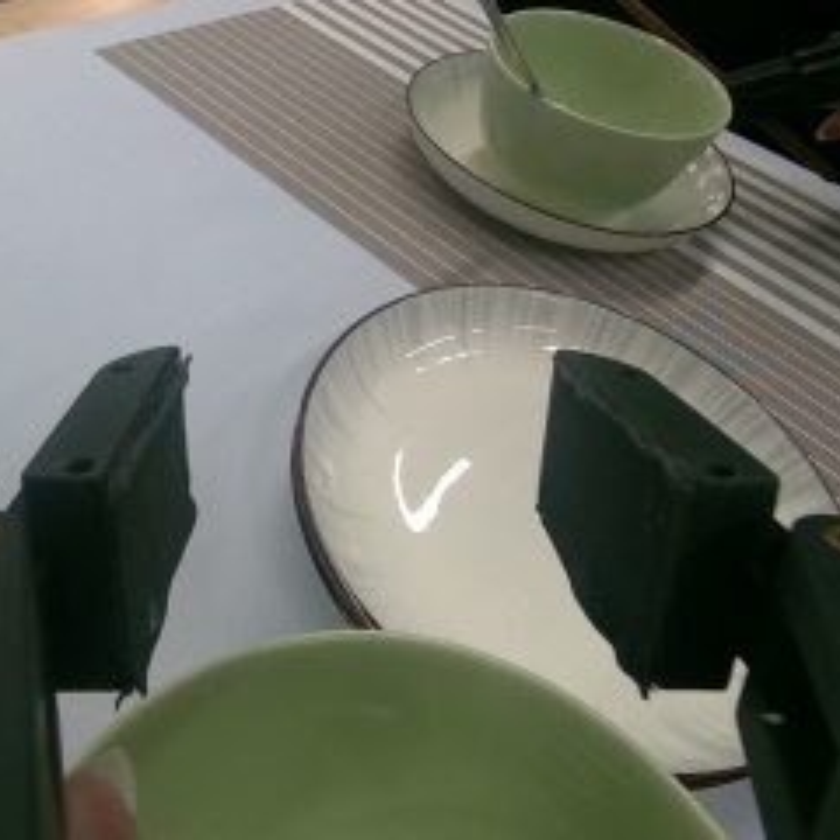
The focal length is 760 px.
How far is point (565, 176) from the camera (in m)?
0.356
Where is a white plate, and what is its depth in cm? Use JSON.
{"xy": [677, 208], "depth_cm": 39.5}
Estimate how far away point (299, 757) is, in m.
0.147
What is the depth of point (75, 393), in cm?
27.6
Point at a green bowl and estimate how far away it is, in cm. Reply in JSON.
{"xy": [351, 733], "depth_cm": 14.8}
